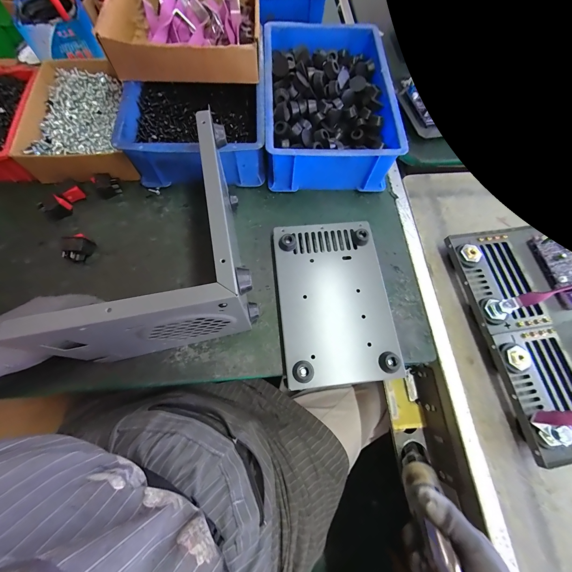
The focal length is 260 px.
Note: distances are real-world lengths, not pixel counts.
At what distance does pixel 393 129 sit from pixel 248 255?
288 mm

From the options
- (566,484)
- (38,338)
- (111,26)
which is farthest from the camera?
(111,26)

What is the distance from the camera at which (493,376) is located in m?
0.346

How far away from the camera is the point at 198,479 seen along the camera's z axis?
0.298 m

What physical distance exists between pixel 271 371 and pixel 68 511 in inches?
8.18

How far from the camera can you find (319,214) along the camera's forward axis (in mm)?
414

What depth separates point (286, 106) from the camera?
1.257 ft

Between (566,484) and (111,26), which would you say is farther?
(111,26)

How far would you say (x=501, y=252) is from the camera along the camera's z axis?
1.306 ft

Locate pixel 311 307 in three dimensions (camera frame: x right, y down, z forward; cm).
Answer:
(3.4, 2.9, 34.8)

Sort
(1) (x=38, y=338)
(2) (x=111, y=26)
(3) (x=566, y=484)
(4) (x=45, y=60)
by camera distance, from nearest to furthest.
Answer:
(1) (x=38, y=338)
(3) (x=566, y=484)
(2) (x=111, y=26)
(4) (x=45, y=60)

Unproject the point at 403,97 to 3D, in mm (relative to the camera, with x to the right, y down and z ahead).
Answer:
(230, -368, 501)

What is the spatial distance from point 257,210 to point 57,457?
362mm

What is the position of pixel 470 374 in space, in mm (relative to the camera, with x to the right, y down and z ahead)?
(248, 119, 345)

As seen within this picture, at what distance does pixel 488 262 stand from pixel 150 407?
54.1cm

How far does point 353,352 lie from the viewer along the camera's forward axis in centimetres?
33.0

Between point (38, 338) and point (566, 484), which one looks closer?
point (38, 338)

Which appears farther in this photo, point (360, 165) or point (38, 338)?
point (360, 165)

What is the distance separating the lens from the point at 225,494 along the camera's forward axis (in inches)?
11.95

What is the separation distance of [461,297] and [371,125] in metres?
0.300

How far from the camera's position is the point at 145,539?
6.82 inches

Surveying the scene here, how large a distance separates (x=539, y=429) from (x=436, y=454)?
5.01 inches

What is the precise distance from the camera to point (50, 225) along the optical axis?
1.265 ft
